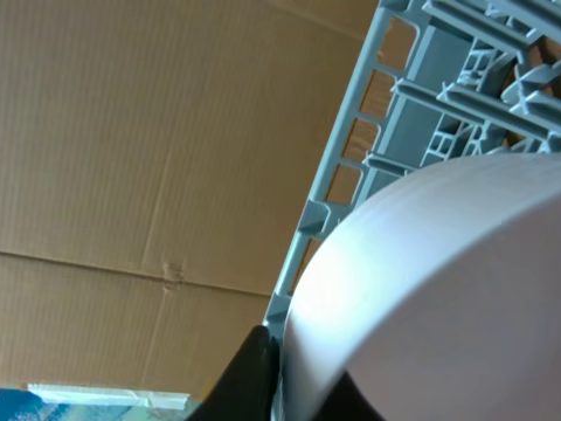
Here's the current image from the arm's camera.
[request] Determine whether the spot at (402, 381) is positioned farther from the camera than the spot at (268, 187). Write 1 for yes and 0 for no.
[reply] 0
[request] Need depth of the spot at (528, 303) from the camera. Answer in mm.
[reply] 113 millimeters.
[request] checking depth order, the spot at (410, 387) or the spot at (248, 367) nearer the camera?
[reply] The spot at (248, 367).
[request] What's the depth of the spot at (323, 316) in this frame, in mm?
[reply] 77 millimeters.
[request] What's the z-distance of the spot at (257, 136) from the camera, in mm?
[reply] 483 millimeters.
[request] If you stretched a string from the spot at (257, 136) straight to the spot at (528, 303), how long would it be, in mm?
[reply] 403 millimeters.
